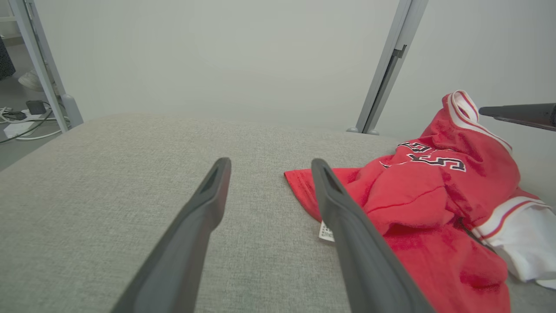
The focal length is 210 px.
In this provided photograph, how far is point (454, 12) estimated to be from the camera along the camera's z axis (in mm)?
521

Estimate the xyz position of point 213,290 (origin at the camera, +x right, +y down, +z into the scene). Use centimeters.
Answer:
(-4.6, 10.1, 14.9)

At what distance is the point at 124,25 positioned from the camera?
1.917 feet

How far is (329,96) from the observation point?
659 millimetres

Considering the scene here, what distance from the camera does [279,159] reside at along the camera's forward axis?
296 millimetres

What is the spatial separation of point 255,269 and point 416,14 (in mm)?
681

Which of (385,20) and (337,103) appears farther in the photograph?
(337,103)

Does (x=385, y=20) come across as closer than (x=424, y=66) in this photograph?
Yes

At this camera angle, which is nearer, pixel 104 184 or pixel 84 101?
pixel 104 184

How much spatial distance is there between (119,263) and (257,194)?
13.0cm

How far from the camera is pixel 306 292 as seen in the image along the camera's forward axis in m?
0.154

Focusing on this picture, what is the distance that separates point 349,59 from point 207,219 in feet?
2.083

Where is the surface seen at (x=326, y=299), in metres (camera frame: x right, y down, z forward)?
(0.035, 0.110, 0.152)

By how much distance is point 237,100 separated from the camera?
0.683 m

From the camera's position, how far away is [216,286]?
0.151 metres

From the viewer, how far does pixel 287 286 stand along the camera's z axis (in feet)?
0.512

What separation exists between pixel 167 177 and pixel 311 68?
1.676 ft

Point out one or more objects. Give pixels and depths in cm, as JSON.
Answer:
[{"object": "metal post", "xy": [386, 65], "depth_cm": 60.6}, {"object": "garment", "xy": [412, 195], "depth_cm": 17.5}]
